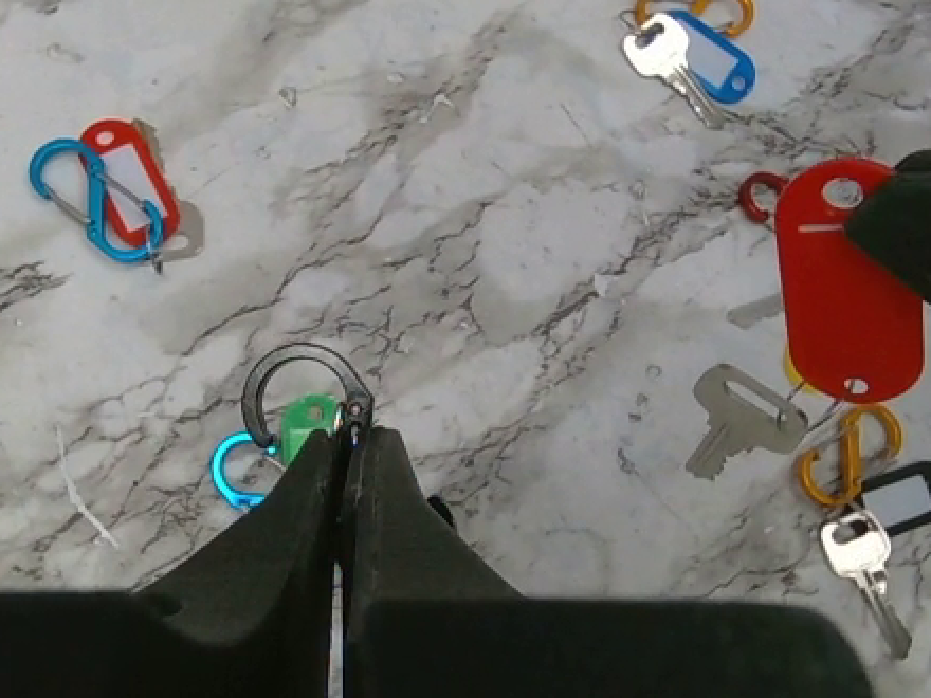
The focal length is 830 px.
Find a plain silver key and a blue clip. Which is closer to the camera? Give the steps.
Plain silver key: pixel (743, 428), depth ≈ 30.3 cm
Blue clip: pixel (98, 185), depth ≈ 27.2 cm
Comparison: 27.2 < 30.3
Answer: blue clip
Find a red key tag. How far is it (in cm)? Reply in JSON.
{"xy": [855, 322], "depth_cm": 14.6}
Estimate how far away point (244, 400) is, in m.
0.270
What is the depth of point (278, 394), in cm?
27.3
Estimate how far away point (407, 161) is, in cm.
30.3
